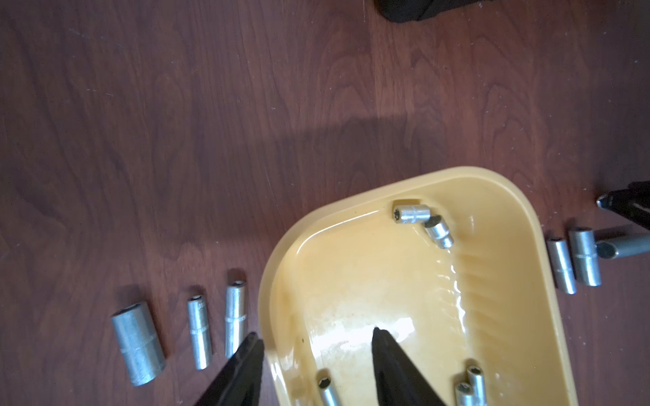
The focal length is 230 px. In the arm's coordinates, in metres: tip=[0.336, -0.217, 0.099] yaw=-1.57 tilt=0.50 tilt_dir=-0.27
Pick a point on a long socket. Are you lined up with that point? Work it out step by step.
Long socket: at (235, 291)
Going straight down, the gripper lands at: (306, 276)
Error right in the image ≈ -0.051 m
Error up in the image ≈ -0.005 m
Image right, in the arm's axes = (cos(yaw), sin(yaw)) = (cos(-1.57), sin(-1.57)) = (0.001, -1.000)
Image up, in the arm's axes = (-sin(yaw), cos(yaw)) = (1.000, 0.001)
Move = error right * image right + error up * image up = -0.051 * (0.001, -1.000) + (-0.005) * (1.000, 0.001) = (-0.005, 0.051) m
Target = tip + move = (0.336, -0.217) + (-0.005, 0.051) = (0.331, -0.166) m
Distance to move = sqrt((-0.005)^2 + 0.051^2) = 0.051 m
Lined up (within 0.02 m)? 0.051 >= 0.02, so no
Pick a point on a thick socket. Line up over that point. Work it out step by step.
Thick socket: at (138, 343)
Going straight down, the gripper lands at: (306, 276)
Error right in the image ≈ -0.112 m
Error up in the image ≈ -0.034 m
Image right, in the arm's axes = (cos(yaw), sin(yaw)) = (cos(-1.57), sin(-1.57)) = (0.001, -1.000)
Image up, in the arm's axes = (-sin(yaw), cos(yaw)) = (1.000, 0.001)
Move = error right * image right + error up * image up = -0.112 * (0.001, -1.000) + (-0.034) * (1.000, 0.001) = (-0.034, 0.112) m
Target = tip + move = (0.336, -0.217) + (-0.034, 0.112) = (0.302, -0.105) m
Distance to move = sqrt((-0.034)^2 + 0.112^2) = 0.117 m
Lined up before moving (within 0.02 m)? 0.117 >= 0.02, so no
